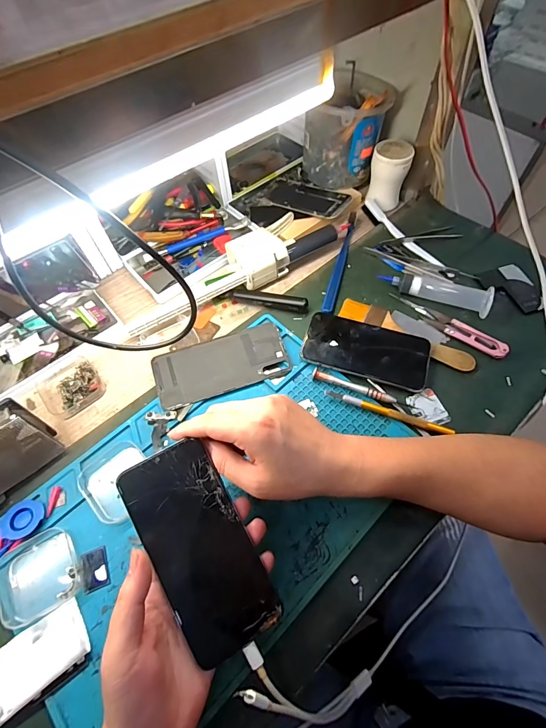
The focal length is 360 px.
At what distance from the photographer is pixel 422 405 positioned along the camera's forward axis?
39.2 cm

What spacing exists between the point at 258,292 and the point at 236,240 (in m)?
0.074

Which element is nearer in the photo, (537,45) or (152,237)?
(152,237)

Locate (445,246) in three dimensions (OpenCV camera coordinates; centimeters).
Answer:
(24.5, -16.6, 50.9)

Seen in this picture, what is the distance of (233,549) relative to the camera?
0.923ft

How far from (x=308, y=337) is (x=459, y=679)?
1.527 ft

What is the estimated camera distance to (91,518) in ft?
1.113

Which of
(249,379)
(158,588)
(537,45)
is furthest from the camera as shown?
(537,45)

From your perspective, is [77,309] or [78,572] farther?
[77,309]

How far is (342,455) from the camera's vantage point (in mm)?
286

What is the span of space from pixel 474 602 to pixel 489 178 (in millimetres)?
1082

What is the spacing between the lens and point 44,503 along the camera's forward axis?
34.6 cm

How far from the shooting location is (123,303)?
49.1 centimetres

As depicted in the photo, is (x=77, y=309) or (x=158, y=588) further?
(x=77, y=309)

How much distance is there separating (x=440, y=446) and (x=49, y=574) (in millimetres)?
360

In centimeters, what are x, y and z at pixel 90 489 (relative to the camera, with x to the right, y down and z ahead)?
(-17.7, 12.2, 34.8)

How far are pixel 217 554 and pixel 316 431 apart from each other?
0.122 m

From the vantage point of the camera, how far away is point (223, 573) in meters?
0.276

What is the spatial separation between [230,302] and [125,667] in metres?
0.377

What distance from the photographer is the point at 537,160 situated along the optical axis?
923 millimetres

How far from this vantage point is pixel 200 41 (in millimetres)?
214

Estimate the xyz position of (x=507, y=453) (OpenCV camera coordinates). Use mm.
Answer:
(198, 76, 303)

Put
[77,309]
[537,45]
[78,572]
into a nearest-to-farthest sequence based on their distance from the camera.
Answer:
[78,572] < [77,309] < [537,45]
